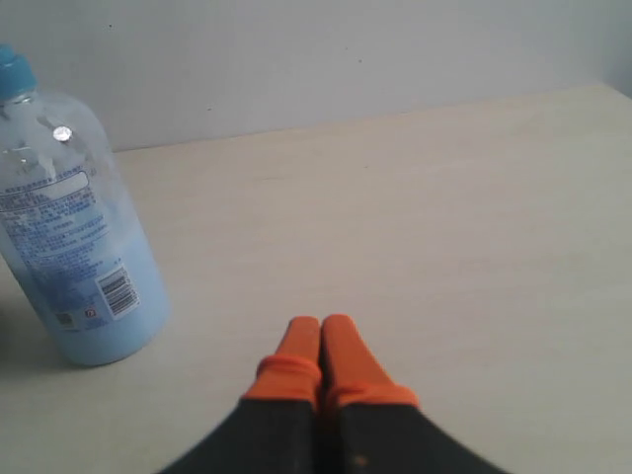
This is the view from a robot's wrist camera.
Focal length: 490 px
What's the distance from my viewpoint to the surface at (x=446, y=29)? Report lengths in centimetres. ~62.5 cm
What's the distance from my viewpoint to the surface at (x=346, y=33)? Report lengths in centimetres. ~62.0 cm
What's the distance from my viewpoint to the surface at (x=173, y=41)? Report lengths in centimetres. ~61.5 cm
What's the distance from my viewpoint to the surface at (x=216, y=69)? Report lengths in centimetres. ~63.7 cm
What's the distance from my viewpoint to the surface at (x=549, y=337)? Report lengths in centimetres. ~33.2 cm
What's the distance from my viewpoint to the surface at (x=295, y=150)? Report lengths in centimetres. ~62.2 cm
